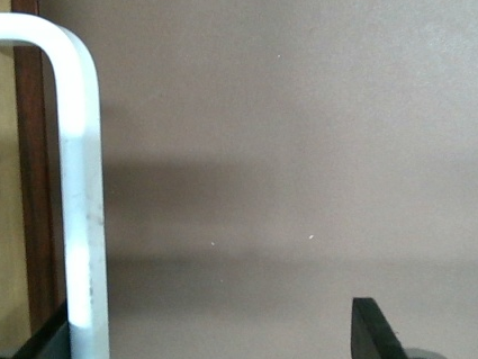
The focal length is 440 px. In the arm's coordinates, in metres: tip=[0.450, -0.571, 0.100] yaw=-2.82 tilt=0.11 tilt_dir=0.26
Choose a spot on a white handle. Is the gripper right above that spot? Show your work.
White handle: at (75, 78)
Where the gripper would land: (252, 245)
Gap right in the picture ≈ -0.033 m
Gap up in the picture ≈ 0.089 m
Picture right, in the arm's axes = (cos(yaw), sin(yaw)) = (cos(-2.82), sin(-2.82)) = (-0.949, -0.316)
Picture up, in the arm's axes = (-sin(yaw), cos(yaw)) = (0.316, -0.949)
Move = gap right × picture right + gap up × picture up = -0.033 × (-0.949, -0.316) + 0.089 × (0.316, -0.949) = (0.059, -0.074) m
New position = tip + move = (0.450, -0.571) + (0.059, -0.074) = (0.509, -0.645) m
Length of the move = √(0.059² + (-0.074)²) = 0.095 m
Lined up (within 0.02 m)? 0.095 ≥ 0.02, so no
